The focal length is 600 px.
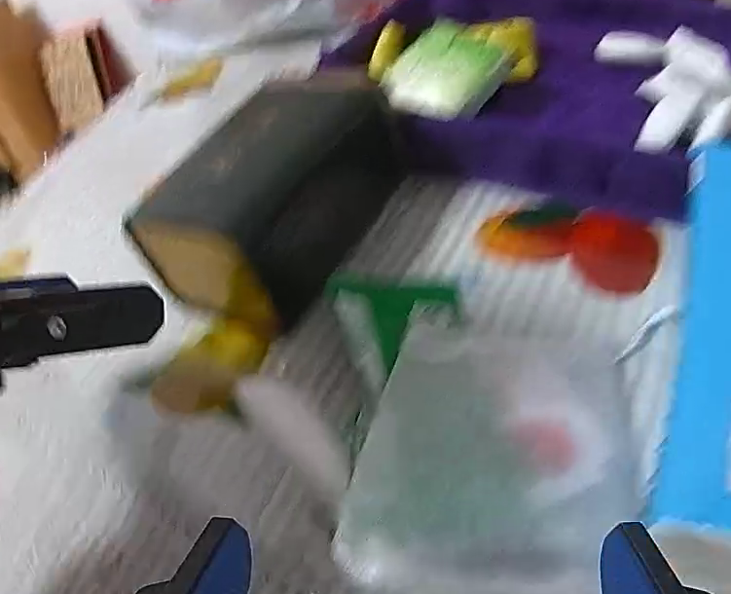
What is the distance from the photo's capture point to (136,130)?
0.48m

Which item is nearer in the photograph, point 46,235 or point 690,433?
point 690,433

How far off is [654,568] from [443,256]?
7.72 inches

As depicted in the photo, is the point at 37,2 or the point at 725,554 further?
the point at 37,2

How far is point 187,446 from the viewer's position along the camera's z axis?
23.5 cm

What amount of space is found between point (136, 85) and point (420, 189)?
403mm

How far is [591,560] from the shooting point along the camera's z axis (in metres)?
0.15

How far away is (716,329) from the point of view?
141mm

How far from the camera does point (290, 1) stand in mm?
469

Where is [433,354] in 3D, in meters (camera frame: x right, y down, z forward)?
(0.024, 0.020, 0.208)

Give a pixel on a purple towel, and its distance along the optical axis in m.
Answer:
[567,139], 0.247 m

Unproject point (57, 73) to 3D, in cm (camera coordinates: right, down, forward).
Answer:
(-51.3, -38.2, 85.5)

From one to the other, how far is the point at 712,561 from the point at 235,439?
17.7 cm

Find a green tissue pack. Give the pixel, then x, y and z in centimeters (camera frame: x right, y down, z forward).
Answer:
(447, 70), at (4.1, -12.2, 30.4)

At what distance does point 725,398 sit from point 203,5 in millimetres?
506

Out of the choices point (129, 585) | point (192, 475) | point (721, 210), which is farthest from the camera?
point (192, 475)

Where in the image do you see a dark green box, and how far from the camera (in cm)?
(268,189), 23.5 cm

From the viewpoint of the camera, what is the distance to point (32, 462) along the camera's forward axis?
255 millimetres

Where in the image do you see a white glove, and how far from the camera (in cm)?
[686, 99], 26.4 cm

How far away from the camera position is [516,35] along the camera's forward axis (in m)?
0.35

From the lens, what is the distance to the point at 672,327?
211 mm
